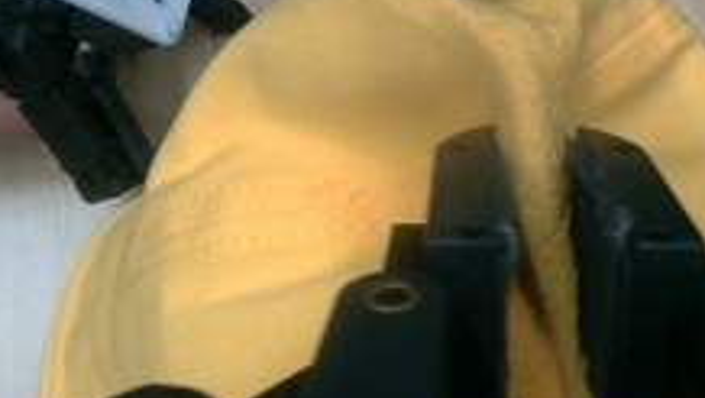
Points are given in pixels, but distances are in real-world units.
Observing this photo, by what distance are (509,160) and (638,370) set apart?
0.035m

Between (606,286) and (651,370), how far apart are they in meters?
0.011

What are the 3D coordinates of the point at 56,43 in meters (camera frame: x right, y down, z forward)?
(-0.122, -0.066, 0.315)

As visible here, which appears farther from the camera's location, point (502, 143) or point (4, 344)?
point (4, 344)

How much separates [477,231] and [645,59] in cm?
9.3

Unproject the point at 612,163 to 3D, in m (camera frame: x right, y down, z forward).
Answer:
(0.035, -0.005, 0.091)

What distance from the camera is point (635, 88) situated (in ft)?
0.475

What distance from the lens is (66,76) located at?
32.2 centimetres

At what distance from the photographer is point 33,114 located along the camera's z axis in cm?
32.3

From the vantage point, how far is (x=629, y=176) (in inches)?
3.42

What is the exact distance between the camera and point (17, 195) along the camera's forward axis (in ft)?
1.268

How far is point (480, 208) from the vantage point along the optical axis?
0.270 ft

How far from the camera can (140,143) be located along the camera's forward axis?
0.343 meters

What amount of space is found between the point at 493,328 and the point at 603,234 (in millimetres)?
17

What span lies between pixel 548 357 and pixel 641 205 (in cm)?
2.6

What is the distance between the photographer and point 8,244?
379 mm

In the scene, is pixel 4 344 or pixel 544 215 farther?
pixel 4 344

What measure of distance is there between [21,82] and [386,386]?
0.975 feet

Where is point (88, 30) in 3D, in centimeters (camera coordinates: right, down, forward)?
(-10.5, -6.9, 30.3)

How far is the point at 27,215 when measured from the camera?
384 mm
